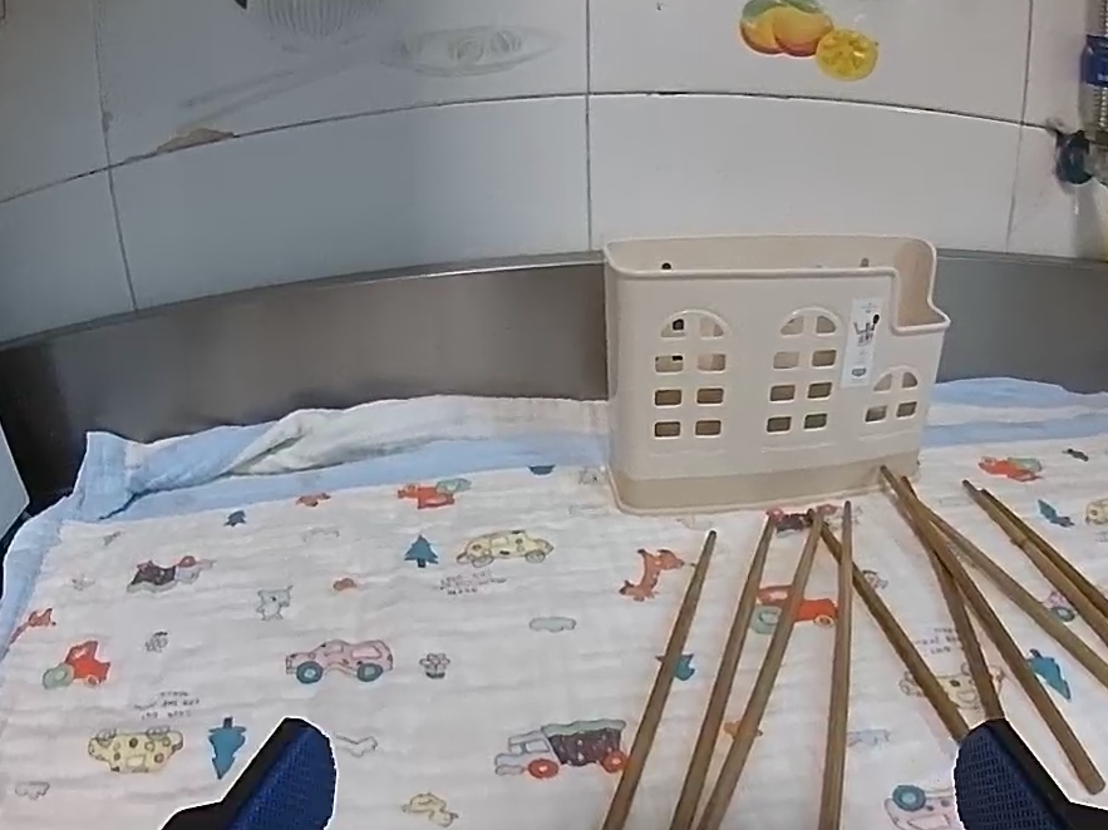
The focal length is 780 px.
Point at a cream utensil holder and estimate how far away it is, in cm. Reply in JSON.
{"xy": [773, 375], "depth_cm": 40.1}
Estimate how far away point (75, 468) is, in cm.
47.2
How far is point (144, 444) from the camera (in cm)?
46.4
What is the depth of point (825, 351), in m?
0.398
